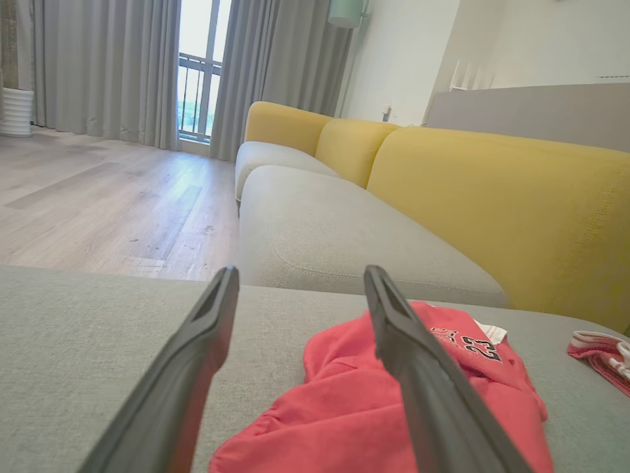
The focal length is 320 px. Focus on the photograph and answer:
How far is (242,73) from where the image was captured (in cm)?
331.0

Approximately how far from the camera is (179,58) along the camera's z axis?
3248 mm

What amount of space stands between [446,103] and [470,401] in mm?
1936

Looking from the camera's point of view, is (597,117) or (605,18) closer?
(597,117)

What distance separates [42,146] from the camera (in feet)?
7.52

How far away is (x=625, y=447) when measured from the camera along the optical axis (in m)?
0.26

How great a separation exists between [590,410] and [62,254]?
1333 millimetres

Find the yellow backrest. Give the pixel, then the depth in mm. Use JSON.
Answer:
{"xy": [523, 211], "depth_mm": 787}

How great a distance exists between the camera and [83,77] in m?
2.99

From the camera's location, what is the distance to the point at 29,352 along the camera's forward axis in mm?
218

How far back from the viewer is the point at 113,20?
2.90 meters

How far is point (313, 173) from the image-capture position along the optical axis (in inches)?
57.65

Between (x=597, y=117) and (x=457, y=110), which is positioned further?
(x=457, y=110)

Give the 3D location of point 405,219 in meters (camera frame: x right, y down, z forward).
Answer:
(0.293, -0.055, 1.055)

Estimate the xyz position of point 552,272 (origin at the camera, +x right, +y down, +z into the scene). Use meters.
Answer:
(0.515, 0.078, 0.704)

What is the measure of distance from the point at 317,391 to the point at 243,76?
3.65 m

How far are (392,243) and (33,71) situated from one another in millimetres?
3768

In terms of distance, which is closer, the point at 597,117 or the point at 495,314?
the point at 495,314
